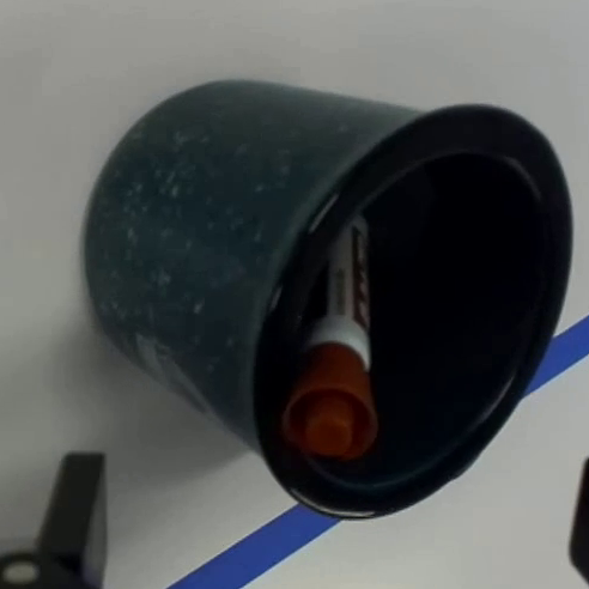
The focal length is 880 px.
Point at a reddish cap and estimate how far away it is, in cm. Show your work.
Pixel: (328, 414)
Edges: (317, 457), (357, 354)
Size in the image = sqrt((357 - 317)^2 + (457 - 354)^2) = 110 px
Physical size ≈ 2.4 cm
Distance = focal length * physical size / size in the image = 880 * 2.4 / 110 = 19.2 cm
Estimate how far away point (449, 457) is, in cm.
22.5
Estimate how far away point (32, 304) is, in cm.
24.9
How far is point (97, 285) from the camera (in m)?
0.247
